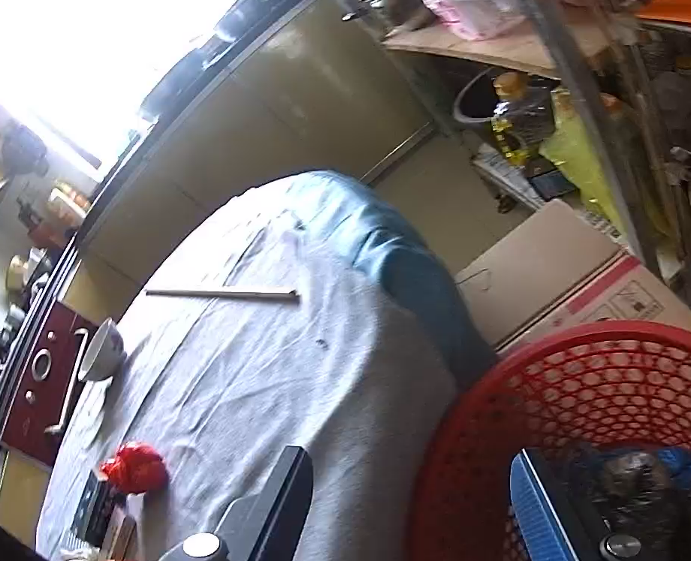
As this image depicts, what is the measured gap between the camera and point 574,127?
581mm

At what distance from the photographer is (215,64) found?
1.43m

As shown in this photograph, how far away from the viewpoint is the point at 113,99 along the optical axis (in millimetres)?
1940

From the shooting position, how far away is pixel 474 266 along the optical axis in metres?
0.55

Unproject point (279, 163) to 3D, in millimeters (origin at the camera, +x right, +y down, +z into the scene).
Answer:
(-246, -426, 1636)

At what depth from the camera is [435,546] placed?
254mm

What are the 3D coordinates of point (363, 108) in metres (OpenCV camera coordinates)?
(0.050, -0.620, 1.585)

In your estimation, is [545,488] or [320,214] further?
[320,214]

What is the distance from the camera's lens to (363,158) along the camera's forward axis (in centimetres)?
168.7

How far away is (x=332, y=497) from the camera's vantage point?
0.26m

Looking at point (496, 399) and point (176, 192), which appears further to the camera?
point (176, 192)

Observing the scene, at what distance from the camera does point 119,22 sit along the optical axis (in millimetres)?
1750

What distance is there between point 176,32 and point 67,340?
147.1 cm

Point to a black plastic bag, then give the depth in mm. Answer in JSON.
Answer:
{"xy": [647, 488], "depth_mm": 233}

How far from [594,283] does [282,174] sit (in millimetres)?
1374

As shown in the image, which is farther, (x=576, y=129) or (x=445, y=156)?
(x=445, y=156)

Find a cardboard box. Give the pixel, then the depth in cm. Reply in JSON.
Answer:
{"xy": [565, 278], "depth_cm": 46.1}

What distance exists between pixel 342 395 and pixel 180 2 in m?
2.19

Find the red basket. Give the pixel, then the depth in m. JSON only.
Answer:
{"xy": [610, 390], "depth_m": 0.288}

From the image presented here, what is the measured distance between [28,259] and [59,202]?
1.102ft
